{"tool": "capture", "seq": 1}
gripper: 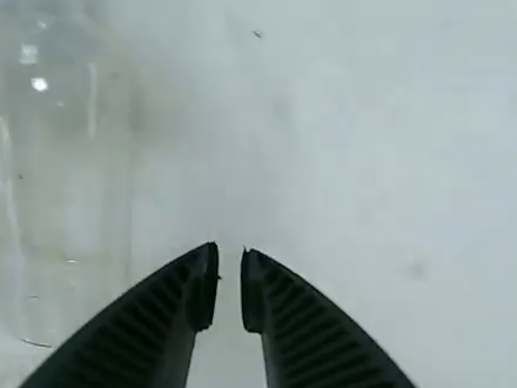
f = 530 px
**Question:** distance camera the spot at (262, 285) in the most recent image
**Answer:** 11.9 centimetres.

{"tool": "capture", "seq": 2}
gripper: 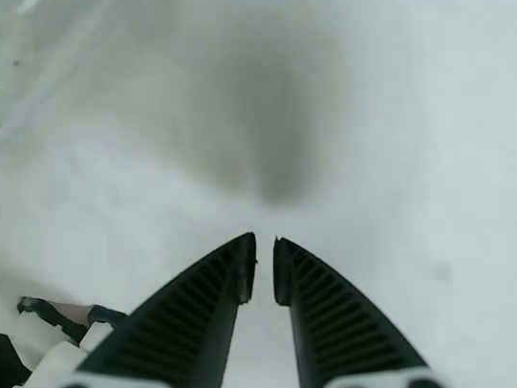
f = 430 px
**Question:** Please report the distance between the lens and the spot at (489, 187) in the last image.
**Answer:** Close to 10.8 centimetres.

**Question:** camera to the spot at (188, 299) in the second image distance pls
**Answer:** The camera is 10.4 centimetres from the spot at (188, 299) in the second image.

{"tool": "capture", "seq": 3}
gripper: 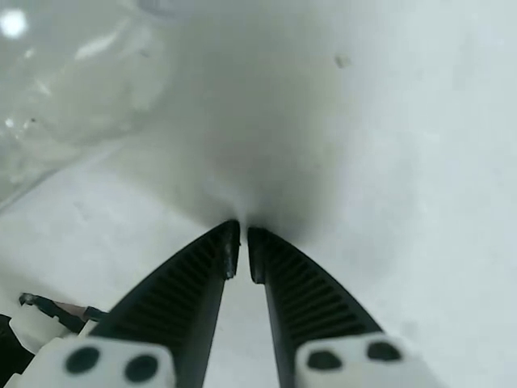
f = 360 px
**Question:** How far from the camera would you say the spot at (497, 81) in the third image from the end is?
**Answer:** The depth is 14.8 centimetres.

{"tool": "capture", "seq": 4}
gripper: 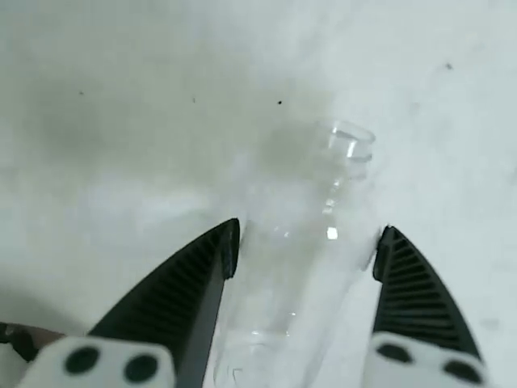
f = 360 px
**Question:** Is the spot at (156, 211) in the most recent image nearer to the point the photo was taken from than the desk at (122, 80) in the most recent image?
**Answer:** No.

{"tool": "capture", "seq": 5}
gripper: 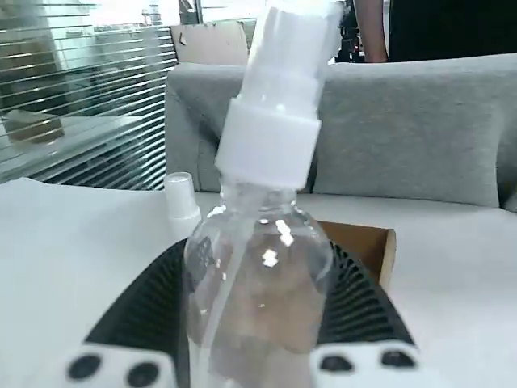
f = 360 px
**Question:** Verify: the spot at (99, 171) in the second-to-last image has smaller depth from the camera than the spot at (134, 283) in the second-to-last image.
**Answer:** Yes.

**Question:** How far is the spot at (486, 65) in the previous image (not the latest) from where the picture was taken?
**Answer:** Depth: 11.8 centimetres.

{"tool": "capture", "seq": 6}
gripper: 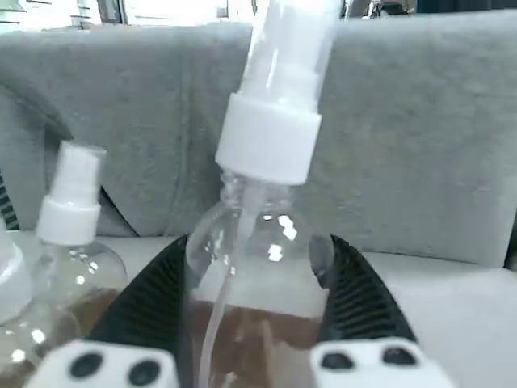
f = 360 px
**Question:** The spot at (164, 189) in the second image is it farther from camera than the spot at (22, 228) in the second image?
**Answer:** No.

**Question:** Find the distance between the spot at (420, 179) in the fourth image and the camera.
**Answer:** I'd estimate 13.5 centimetres.

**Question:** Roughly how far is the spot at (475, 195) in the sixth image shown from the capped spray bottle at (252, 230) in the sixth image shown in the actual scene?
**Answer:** roughly 24.1 centimetres

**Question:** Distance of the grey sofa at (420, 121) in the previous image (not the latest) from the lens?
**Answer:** 40.5 centimetres, roughly.

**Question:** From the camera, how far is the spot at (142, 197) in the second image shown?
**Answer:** Maybe 15.7 centimetres.

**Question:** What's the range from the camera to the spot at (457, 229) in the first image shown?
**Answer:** That's 17.2 centimetres.

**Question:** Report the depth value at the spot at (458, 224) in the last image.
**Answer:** Roughly 29.5 centimetres from the viewpoint.

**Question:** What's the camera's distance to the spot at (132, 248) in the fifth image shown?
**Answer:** Roughly 46.8 centimetres from the viewpoint.

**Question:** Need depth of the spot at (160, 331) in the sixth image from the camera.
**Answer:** The camera is 9.0 centimetres from the spot at (160, 331) in the sixth image.

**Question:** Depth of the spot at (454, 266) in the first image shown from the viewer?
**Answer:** 17.9 centimetres or so.

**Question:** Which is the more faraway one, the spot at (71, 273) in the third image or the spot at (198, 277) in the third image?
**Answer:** I'd go with the spot at (71, 273) in the third image.

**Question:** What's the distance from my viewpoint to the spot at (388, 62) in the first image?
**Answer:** Its depth is about 14.7 centimetres.

